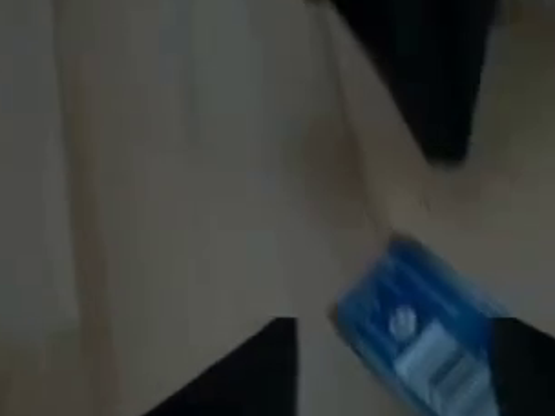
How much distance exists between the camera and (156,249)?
0.272m

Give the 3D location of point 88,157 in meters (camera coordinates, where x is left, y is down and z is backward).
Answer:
(0.090, -0.024, -0.297)

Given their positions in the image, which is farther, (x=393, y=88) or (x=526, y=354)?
(x=393, y=88)

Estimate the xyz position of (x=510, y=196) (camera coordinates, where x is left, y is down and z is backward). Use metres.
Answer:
(-0.096, -0.005, -0.236)

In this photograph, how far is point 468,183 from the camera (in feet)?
0.796

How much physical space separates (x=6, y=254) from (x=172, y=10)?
0.146 meters

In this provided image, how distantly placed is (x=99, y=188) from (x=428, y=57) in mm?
172

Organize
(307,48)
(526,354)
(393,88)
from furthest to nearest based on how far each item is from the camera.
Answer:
(307,48), (393,88), (526,354)

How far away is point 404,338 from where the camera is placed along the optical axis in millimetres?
163

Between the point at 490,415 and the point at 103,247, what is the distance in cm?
19.2

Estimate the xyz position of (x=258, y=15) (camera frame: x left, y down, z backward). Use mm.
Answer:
(9, -95, -299)

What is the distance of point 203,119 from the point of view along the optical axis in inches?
11.31

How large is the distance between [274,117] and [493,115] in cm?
9.8

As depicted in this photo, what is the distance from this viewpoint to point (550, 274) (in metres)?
0.222

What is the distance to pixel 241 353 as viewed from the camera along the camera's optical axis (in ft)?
0.285

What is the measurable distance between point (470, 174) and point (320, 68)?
0.285 ft

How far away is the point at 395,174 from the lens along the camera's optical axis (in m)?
0.253

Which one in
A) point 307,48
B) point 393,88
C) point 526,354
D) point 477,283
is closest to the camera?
point 526,354

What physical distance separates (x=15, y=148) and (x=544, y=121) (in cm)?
25.3

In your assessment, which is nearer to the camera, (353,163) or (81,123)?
(353,163)

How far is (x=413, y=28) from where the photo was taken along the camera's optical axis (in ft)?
0.601

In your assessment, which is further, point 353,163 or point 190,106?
point 190,106

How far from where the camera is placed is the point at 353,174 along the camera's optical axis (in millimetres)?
258
